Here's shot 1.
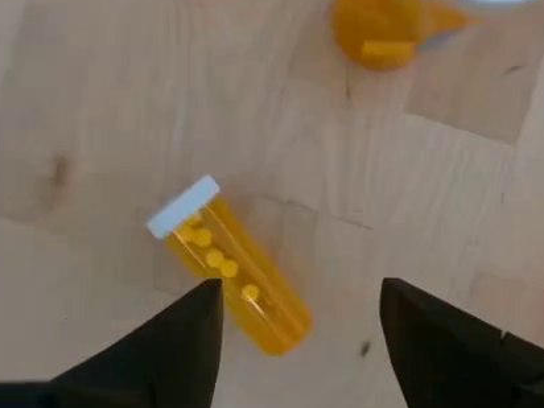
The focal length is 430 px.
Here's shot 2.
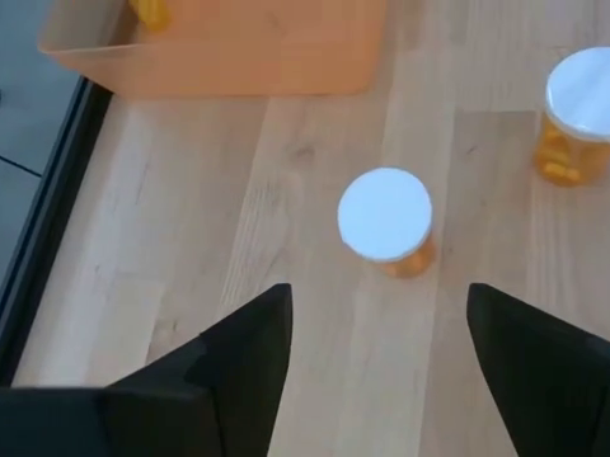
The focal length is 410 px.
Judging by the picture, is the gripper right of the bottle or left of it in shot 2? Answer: left
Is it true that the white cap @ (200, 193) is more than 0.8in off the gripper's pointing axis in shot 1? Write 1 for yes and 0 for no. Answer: 1
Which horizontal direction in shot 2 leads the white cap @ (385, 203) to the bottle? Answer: right
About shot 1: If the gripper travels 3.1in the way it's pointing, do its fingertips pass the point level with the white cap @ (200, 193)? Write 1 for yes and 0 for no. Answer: 1
